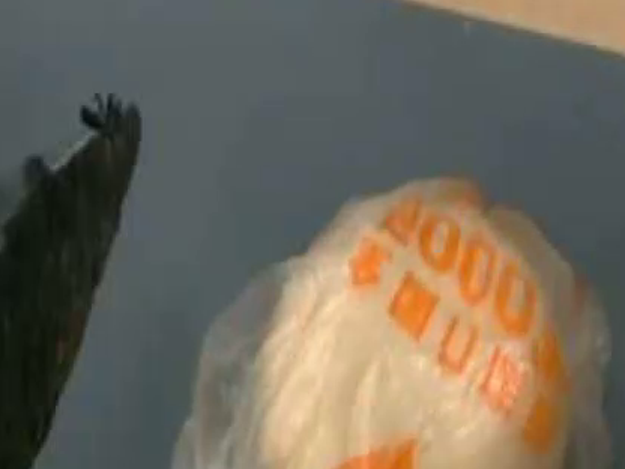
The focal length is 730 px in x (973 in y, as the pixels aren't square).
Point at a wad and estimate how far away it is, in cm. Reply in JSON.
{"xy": [410, 393], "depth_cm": 14.1}
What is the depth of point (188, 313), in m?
0.219
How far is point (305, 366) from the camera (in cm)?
14.8
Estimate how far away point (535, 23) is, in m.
0.255
